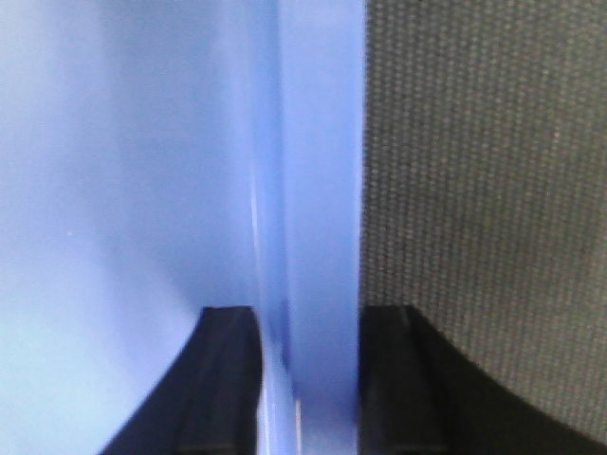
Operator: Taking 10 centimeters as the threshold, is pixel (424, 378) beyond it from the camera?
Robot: no
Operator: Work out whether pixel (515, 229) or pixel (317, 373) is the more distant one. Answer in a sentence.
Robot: Pixel (515, 229) sits farther back.
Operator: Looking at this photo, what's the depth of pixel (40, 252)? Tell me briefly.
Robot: Maybe 11.5 centimeters.
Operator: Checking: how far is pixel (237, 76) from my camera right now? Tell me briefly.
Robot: About 10.0 centimeters from the camera.
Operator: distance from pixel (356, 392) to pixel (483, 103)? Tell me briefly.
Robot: Somewhere around 7.1 centimeters.
